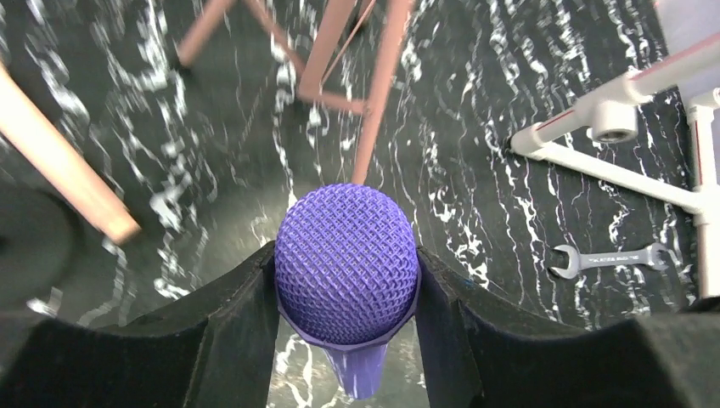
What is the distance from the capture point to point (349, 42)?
465 mm

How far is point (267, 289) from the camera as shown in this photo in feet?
0.377

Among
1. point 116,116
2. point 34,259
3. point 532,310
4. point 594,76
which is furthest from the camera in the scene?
point 594,76

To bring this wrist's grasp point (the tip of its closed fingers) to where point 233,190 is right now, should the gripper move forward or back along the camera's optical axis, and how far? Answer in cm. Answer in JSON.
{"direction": "forward", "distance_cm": 23.9}

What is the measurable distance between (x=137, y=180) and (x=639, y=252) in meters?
0.678

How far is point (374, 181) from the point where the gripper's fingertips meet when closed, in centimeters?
29.6

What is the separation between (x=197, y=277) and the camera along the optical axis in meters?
0.363

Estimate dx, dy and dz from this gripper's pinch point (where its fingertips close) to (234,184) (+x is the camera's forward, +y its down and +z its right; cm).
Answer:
(24.1, -4.3, -12.4)

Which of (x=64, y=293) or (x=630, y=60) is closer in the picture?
(x=64, y=293)

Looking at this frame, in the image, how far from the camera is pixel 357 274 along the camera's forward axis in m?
0.114

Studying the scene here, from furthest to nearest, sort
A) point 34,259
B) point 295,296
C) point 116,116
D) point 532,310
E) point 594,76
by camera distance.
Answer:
1. point 594,76
2. point 532,310
3. point 116,116
4. point 34,259
5. point 295,296

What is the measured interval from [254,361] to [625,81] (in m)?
0.412

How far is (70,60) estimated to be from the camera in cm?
36.3

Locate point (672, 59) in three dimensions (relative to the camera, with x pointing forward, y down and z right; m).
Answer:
(0.312, -0.127, 0.275)

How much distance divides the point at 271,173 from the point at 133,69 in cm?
17.8

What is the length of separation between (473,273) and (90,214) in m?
0.415

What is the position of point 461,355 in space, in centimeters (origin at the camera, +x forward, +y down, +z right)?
(8.1, 3.3, 2.4)

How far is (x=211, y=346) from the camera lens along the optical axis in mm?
71

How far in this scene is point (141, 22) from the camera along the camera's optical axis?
391 millimetres

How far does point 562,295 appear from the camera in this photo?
0.495 metres

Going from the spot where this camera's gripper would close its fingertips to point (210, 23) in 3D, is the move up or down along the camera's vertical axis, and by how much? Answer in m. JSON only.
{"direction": "up", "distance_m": 0.179}

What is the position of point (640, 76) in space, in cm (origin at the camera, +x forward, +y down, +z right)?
(33.8, -12.2, 26.8)

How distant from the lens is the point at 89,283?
13.18 inches

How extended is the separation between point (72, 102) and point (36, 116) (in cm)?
4.2

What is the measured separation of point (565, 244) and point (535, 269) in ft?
0.216

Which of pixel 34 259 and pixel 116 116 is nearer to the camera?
pixel 34 259

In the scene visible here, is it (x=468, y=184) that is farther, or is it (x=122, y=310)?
(x=468, y=184)
